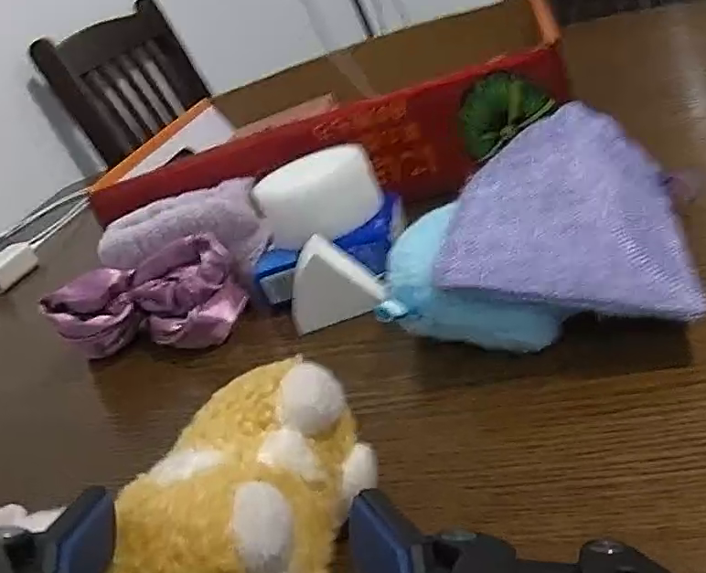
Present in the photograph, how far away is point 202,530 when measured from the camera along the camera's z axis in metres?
0.118

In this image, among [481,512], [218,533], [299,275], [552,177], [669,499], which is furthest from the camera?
[299,275]

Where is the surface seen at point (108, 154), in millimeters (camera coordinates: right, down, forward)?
(-384, -217, 1025)

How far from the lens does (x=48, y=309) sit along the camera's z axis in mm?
353

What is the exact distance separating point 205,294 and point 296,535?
0.734ft

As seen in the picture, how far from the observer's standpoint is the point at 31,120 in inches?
38.06

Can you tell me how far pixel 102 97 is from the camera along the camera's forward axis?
41.14 inches

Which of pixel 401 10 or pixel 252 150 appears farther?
pixel 401 10

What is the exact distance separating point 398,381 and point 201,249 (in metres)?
0.145

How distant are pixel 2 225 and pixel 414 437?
0.853 meters

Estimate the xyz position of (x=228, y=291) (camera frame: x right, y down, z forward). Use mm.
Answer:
(-64, 3, 345)

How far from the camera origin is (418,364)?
261 millimetres

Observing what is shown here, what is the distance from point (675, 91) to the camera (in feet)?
1.341

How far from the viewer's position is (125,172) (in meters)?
0.487

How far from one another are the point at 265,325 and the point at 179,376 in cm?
4.9

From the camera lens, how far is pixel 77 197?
86.4cm

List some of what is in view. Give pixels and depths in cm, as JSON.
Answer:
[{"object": "yellow plush", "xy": [231, 553], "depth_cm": 11.7}]

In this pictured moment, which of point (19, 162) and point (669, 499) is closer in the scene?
point (669, 499)
